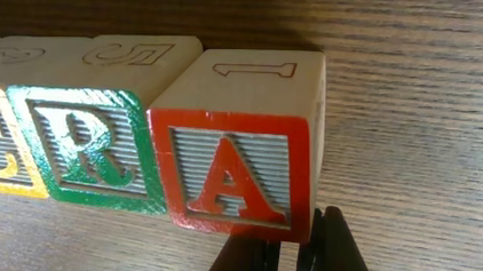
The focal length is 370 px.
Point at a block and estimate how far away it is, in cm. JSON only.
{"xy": [236, 116], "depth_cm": 6.2}
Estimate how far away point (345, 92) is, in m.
0.091
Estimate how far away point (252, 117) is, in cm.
6.2
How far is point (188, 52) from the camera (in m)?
0.086
